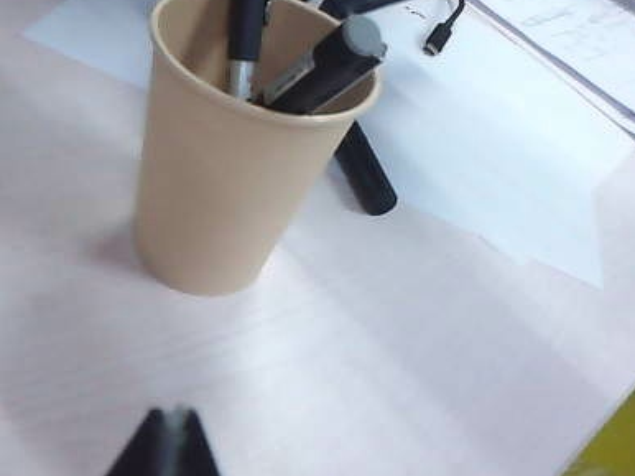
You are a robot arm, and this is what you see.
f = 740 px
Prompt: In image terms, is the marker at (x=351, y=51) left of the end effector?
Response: No

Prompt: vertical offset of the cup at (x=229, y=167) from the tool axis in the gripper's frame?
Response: 0.038 meters down

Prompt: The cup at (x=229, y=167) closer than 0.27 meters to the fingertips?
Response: Yes

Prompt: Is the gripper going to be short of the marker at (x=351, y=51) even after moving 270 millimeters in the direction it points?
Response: No

